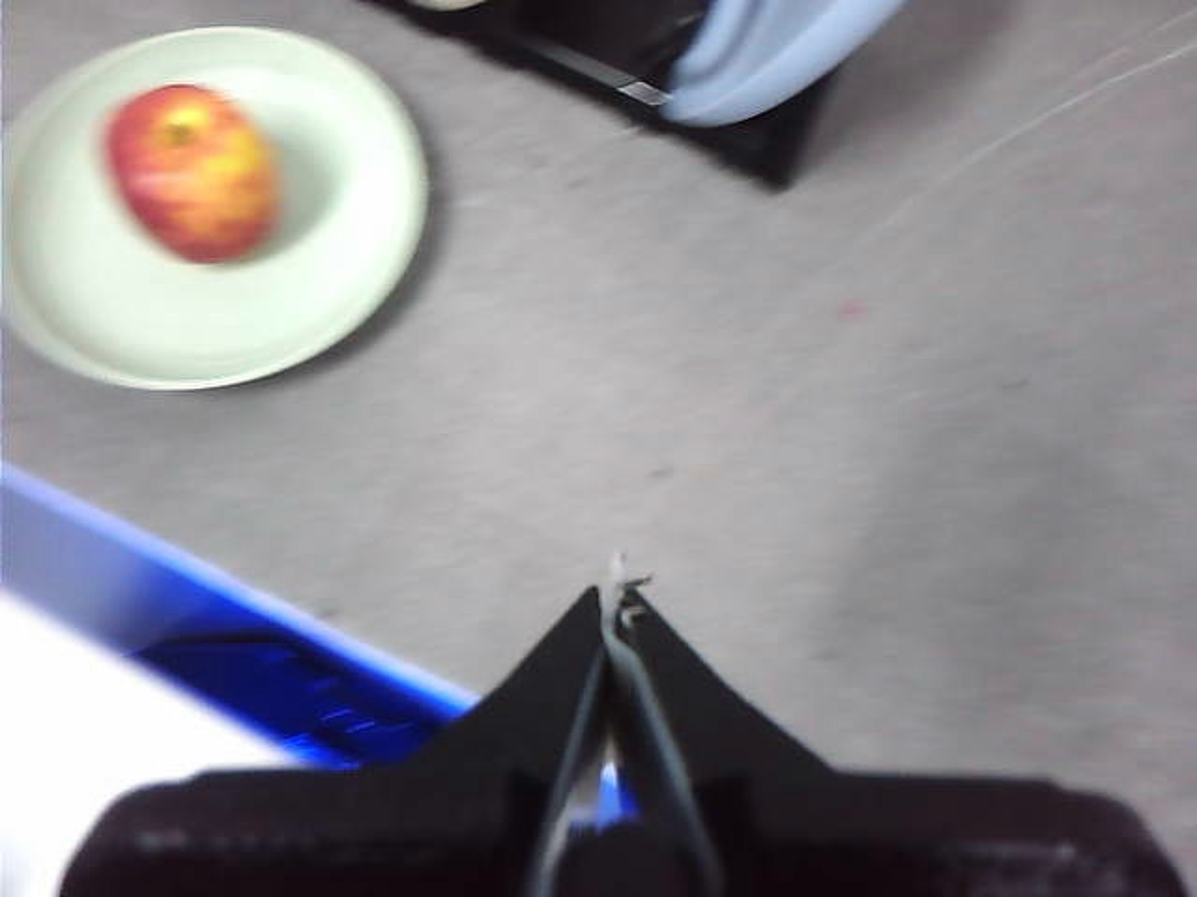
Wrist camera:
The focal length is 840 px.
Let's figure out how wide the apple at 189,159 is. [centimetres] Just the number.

6.3

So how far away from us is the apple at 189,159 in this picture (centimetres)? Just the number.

35.9

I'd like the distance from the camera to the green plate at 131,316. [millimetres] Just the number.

402

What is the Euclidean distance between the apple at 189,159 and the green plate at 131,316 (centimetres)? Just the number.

8.9

